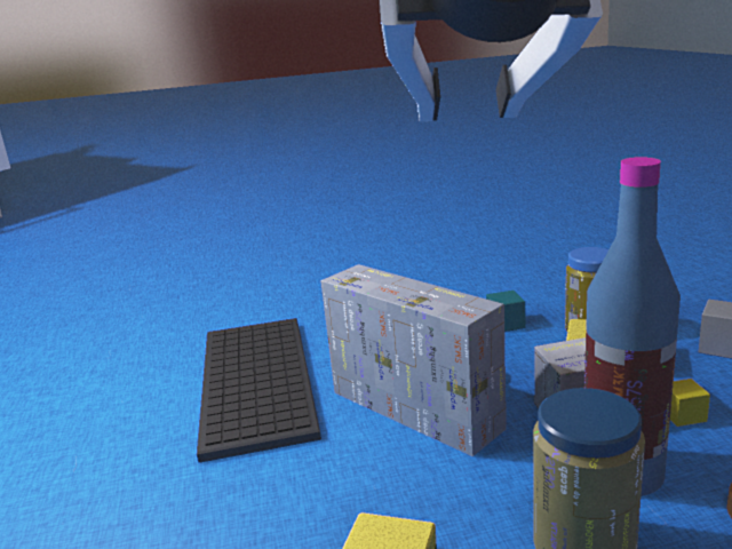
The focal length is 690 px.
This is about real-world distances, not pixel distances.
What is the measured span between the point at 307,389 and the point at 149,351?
0.952ft

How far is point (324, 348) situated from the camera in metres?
0.947

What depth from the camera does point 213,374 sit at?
34.38 inches

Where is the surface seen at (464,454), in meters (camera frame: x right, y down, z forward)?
(0.101, 0.184, 0.698)

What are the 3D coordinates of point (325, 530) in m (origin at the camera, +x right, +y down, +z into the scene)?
(-0.036, 0.229, 0.618)

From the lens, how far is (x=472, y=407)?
67.4 cm

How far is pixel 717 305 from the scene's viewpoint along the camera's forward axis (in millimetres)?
836

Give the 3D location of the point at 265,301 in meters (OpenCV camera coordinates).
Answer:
(-0.162, 0.044, 1.120)

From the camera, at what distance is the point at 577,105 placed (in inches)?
105.93

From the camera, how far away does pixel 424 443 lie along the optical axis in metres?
0.723

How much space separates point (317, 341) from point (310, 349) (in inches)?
0.94

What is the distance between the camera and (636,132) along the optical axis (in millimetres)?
2123

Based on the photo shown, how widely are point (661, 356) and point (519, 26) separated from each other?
37.1 centimetres

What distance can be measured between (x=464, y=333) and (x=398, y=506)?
171 millimetres

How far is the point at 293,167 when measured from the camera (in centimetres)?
205.2

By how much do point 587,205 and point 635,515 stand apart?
1.029 meters

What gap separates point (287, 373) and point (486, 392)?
0.906 feet

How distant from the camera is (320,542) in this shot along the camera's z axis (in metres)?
0.604
